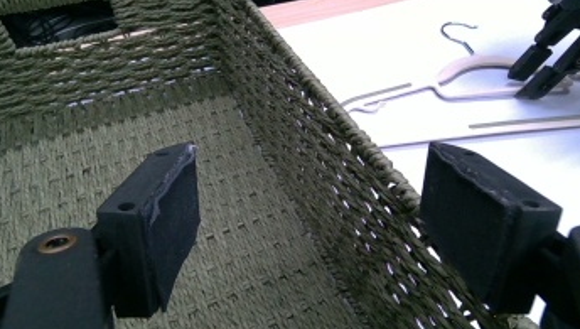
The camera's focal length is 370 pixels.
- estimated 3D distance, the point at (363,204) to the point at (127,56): 26.4 cm
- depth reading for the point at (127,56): 33.2 cm
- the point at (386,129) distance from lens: 35.0 cm
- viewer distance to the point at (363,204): 18.6 cm
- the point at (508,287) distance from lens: 7.8 cm
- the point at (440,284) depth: 14.7 cm
